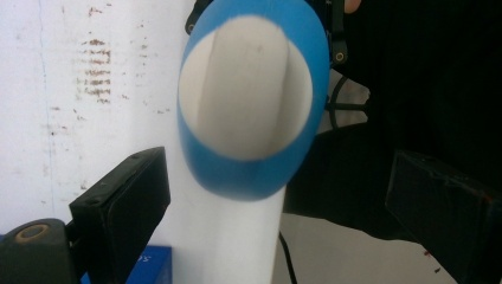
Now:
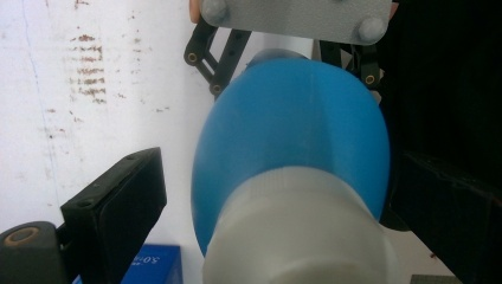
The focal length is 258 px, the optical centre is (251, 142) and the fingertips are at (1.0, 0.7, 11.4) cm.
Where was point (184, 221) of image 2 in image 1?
[177, 223]
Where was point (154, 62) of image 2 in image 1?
[158, 66]
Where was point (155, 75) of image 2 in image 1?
[159, 78]
